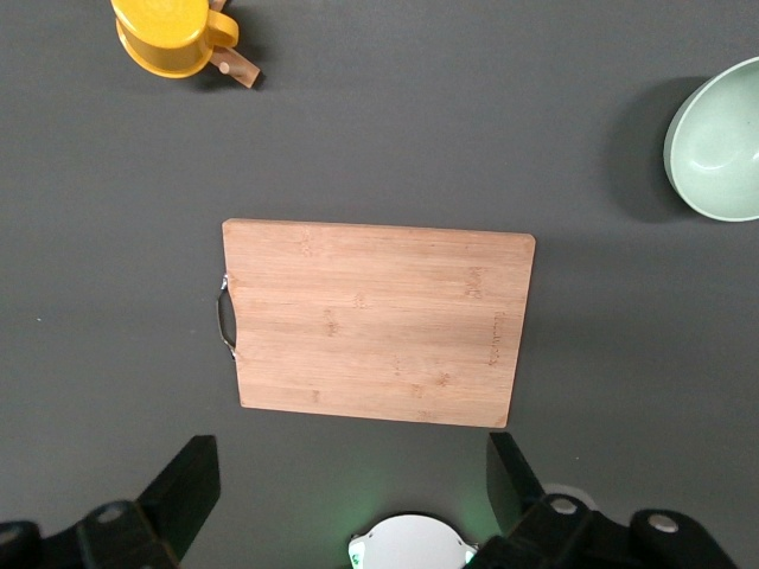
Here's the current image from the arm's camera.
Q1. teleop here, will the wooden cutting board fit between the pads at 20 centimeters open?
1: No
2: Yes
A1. 1: No

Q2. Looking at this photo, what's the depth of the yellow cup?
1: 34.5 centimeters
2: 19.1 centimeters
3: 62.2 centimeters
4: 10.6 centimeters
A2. 1: 34.5 centimeters

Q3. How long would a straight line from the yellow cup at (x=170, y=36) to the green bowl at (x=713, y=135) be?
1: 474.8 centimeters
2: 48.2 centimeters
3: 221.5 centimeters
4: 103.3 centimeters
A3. 2: 48.2 centimeters

